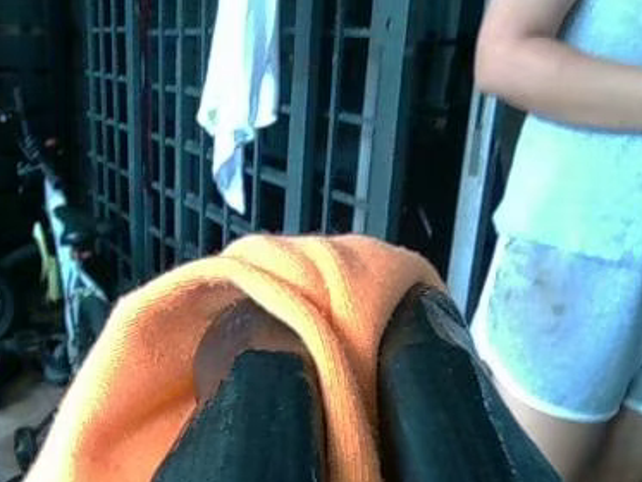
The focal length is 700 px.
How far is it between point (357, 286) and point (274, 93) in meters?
1.086

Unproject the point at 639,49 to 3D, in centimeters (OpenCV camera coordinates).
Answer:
(29.2, -17.6, 67.0)

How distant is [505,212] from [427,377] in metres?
0.714

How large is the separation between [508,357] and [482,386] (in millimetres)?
726

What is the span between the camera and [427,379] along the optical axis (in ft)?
0.230

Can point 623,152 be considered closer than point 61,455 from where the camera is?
No

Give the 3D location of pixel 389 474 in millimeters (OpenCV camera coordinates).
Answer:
(6, 21, 64)

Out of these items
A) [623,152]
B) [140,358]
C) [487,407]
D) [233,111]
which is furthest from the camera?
[233,111]

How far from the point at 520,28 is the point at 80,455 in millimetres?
676

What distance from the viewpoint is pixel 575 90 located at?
0.665m

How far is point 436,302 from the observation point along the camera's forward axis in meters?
0.088

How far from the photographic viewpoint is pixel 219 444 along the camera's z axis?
6.2 centimetres

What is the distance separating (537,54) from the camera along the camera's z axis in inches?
26.78

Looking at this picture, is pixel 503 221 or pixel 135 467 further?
pixel 503 221

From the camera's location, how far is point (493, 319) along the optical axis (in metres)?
0.774

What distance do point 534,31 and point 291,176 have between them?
1.775ft

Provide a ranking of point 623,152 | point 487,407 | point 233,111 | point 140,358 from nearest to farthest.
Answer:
point 487,407, point 140,358, point 623,152, point 233,111

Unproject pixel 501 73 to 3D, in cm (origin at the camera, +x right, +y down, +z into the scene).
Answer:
(17.5, -16.3, 70.0)

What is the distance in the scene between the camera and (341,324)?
0.255 ft

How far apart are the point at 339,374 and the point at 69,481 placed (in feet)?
0.177

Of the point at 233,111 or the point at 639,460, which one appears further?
the point at 233,111

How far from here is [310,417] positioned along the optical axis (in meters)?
0.064

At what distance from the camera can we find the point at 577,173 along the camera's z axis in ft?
2.280
